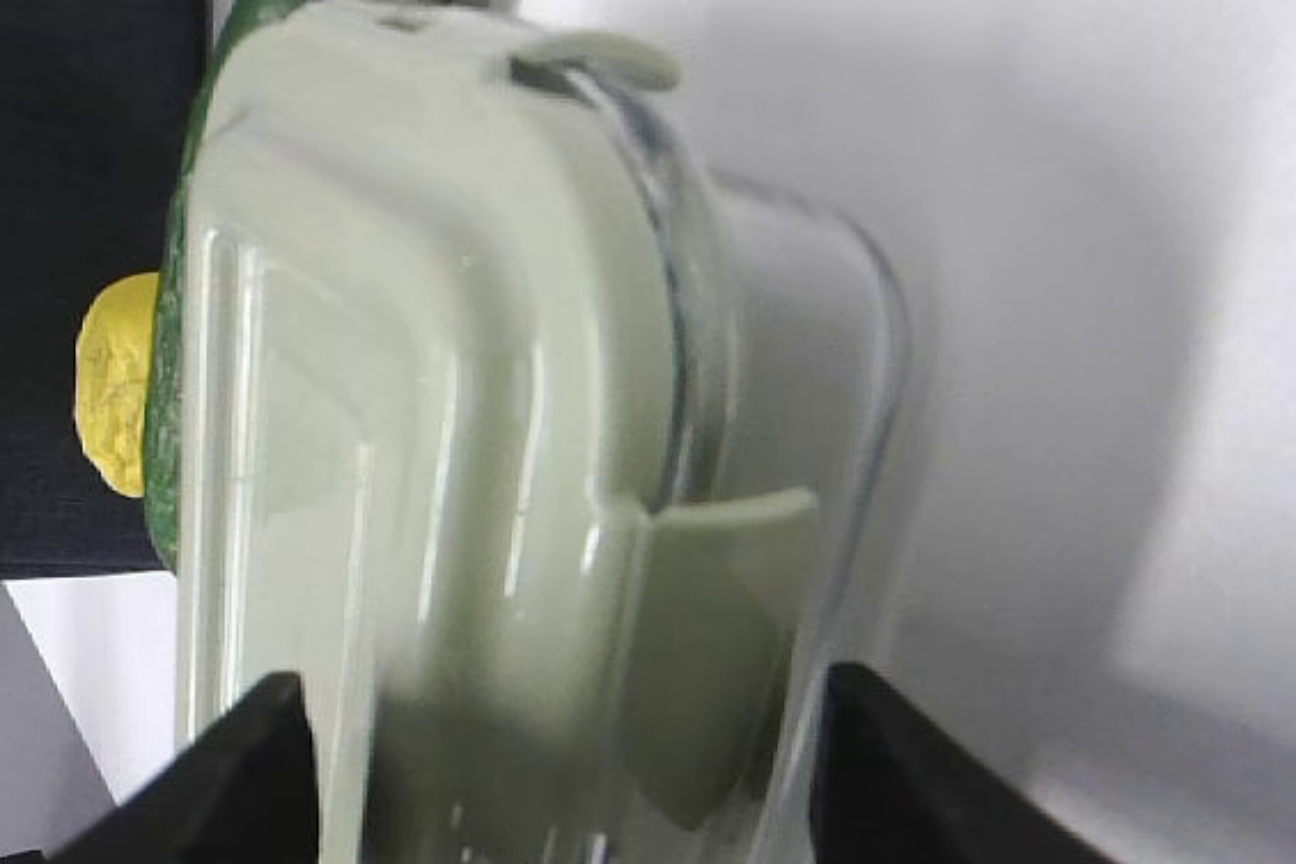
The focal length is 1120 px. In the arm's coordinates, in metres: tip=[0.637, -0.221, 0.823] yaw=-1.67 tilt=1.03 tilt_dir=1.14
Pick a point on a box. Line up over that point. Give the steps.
Box: at (519, 553)
Going straight down, the gripper lands at: (556, 745)
Error right in the picture ~ 0.018 m (measured parallel to the ground, though from here the point appears left of the landing spot)
Error up in the picture ~ 0.025 m
Picture right, in the arm's axes = (cos(yaw), sin(yaw)) = (cos(-1.67), sin(-1.67)) = (-0.099, -0.995)
Picture up, in the arm's axes = (-sin(yaw), cos(yaw)) = (0.995, -0.099)
Move = error right * picture right + error up * picture up = 0.018 * (-0.099, -0.995) + 0.025 * (0.995, -0.099) = (0.023, -0.020) m
New position = tip + move = (0.637, -0.221) + (0.023, -0.020) = (0.660, -0.241) m
Distance to move = sqrt(0.023**2 + (-0.020)**2) = 0.030 m
Lined up to begin with (within 0.02 m)? 0.030 >= 0.02, so no
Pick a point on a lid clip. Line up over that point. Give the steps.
Lid clip: at (712, 654)
Going straight down, the gripper lands at: (556, 745)
Error right in the picture ~ 0.026 m
Error up in the picture ~ 0.016 m
Picture right, in the arm's axes = (cos(yaw), sin(yaw)) = (cos(-1.67), sin(-1.67)) = (-0.099, -0.995)
Picture up, in the arm's axes = (-sin(yaw), cos(yaw)) = (0.995, -0.099)
Move = error right * picture right + error up * picture up = 0.026 * (-0.099, -0.995) + 0.016 * (0.995, -0.099) = (0.013, -0.027) m
New position = tip + move = (0.637, -0.221) + (0.013, -0.027) = (0.650, -0.248) m
Distance to move = sqrt(0.013**2 + (-0.027)**2) = 0.030 m
Lined up to begin with (within 0.02 m)? 0.030 >= 0.02, so no
